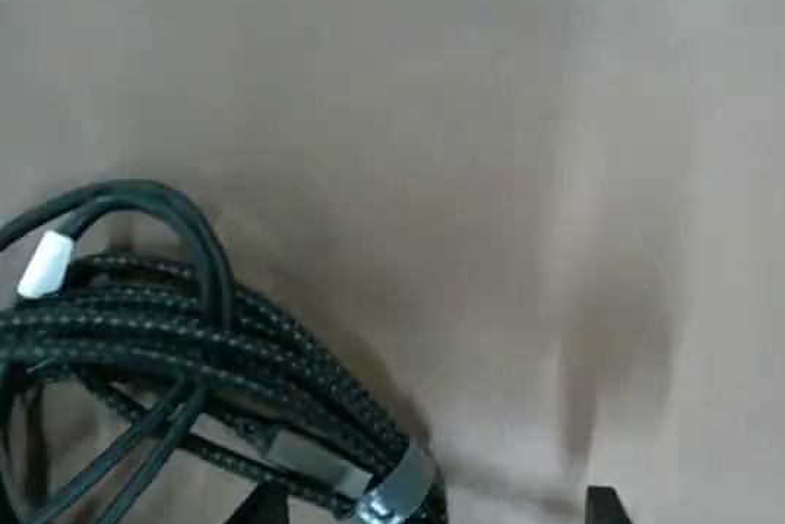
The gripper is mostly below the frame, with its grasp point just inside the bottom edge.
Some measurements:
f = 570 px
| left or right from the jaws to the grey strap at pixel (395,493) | Left |
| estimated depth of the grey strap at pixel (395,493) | 14.7 centimeters |
